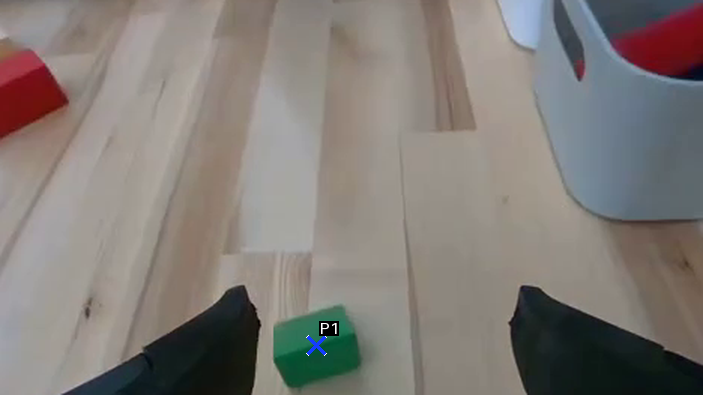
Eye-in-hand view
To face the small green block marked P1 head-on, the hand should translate 1.8 cm to the left and 4.5 cm down.
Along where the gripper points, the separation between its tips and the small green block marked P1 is 5.7 cm.
